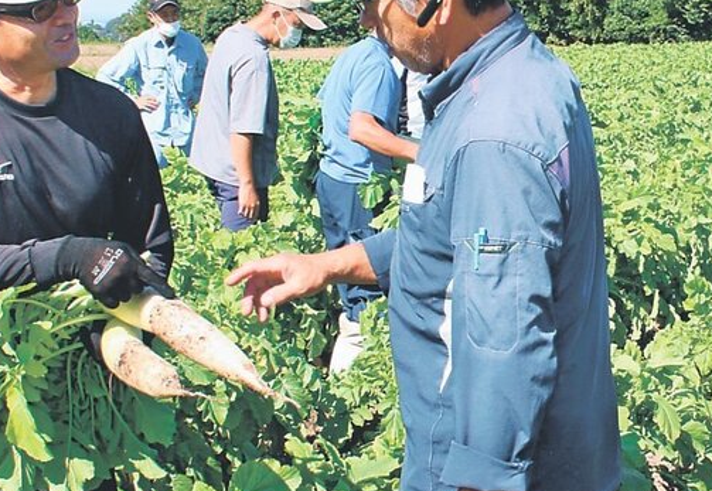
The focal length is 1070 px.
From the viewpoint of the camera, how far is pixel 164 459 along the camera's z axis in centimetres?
301

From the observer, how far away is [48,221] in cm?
276

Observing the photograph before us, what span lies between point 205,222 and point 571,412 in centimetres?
451

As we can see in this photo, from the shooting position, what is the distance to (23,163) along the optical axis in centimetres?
269

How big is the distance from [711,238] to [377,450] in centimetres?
396

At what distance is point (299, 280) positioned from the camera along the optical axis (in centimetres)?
277

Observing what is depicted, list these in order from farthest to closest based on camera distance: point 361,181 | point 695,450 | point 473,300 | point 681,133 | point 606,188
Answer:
point 681,133 > point 606,188 > point 361,181 > point 695,450 > point 473,300

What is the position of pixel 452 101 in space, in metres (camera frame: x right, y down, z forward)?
(0.20, -0.30, 2.24)

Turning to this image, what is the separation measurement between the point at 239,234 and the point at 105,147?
2.71 metres

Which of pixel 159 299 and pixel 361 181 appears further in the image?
pixel 361 181

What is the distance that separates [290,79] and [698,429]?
1910cm

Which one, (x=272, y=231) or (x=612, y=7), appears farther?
(x=612, y=7)

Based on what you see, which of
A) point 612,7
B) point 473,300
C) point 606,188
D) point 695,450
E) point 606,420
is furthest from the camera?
point 612,7

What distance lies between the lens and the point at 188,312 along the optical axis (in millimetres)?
2517

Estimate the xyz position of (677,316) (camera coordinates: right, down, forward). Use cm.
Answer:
(191, 42, 637)

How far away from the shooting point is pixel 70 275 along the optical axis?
96.6 inches

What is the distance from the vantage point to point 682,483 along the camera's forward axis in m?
3.29

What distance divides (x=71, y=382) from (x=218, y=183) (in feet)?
12.3

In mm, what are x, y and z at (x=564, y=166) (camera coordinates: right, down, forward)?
(402, -153, 2062)

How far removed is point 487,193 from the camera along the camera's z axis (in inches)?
79.6

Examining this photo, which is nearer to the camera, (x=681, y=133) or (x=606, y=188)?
(x=606, y=188)

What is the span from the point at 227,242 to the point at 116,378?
108 inches

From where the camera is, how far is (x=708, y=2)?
62.7 meters
